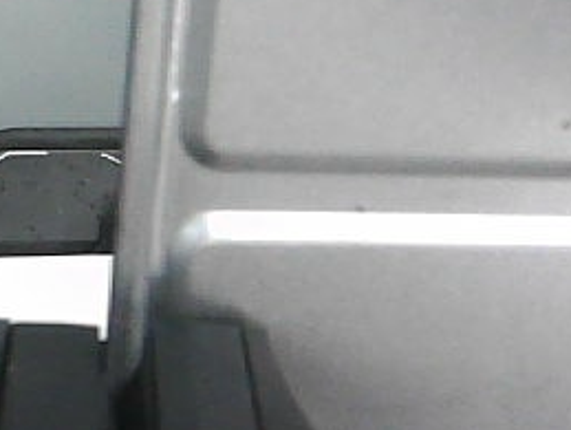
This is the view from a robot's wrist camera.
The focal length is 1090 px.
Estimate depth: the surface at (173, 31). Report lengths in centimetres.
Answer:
The depth is 11.7 centimetres.
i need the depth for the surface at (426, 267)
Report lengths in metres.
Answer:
It's about 0.131 metres away.
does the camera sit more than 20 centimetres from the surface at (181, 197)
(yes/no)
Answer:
No
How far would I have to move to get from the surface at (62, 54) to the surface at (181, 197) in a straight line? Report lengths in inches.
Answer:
~35.0 inches
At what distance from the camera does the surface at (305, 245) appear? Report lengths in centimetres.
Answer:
It's 12.6 centimetres away.
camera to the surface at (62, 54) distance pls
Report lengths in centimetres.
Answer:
Roughly 97.8 centimetres from the viewpoint.
